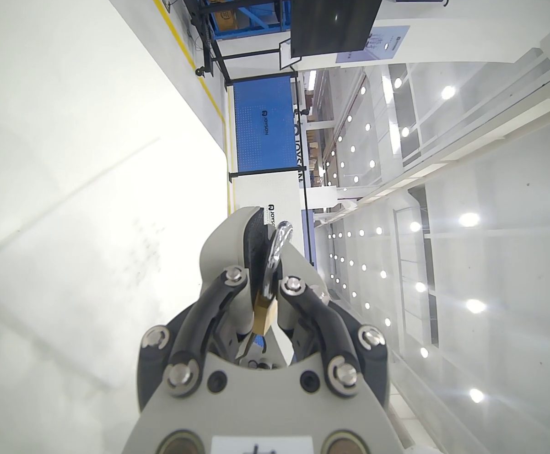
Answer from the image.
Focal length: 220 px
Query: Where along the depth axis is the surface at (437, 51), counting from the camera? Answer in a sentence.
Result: The distance between the lens and the surface at (437, 51) is 284.9 centimetres.
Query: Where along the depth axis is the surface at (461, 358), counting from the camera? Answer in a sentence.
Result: The distance between the lens and the surface at (461, 358) is 537.8 centimetres.
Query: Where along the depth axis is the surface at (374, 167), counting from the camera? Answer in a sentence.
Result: The distance between the lens and the surface at (374, 167) is 798.6 centimetres.
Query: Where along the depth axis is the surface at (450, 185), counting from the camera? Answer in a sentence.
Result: The distance between the lens and the surface at (450, 185) is 579.8 centimetres.
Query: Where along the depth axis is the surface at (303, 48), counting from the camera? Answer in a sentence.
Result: The distance between the lens and the surface at (303, 48) is 232.6 centimetres.
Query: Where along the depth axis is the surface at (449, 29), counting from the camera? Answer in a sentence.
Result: The distance between the lens and the surface at (449, 29) is 247.8 centimetres.
